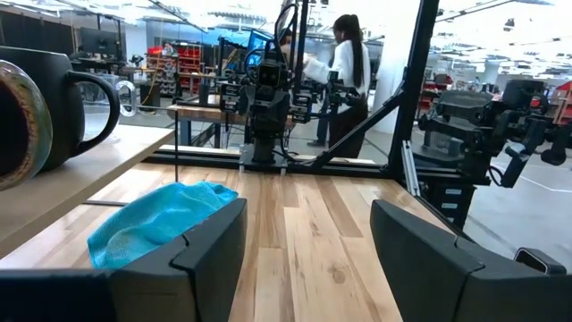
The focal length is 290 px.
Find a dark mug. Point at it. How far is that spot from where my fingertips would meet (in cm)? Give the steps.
Where the fingertips would meet: pixel (314, 214), depth ≈ 11.0 cm
Dark mug: pixel (46, 66), depth ≈ 24.1 cm
Ahead = object depth - fingertip depth = 24.1 - 11.0 = 13.1 cm
Right of the fingertips ≈ -21.3 cm
Down from the fingertips ≈ -10.1 cm
Distance = sqrt(ahead^2 + right^2 + down^2) = sqrt(13.1^2 + (-21.3)^2 + (-10.1)^2) = 27.0 cm
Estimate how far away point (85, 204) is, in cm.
51.5
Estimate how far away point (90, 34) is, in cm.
502.9
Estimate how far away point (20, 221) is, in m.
0.183
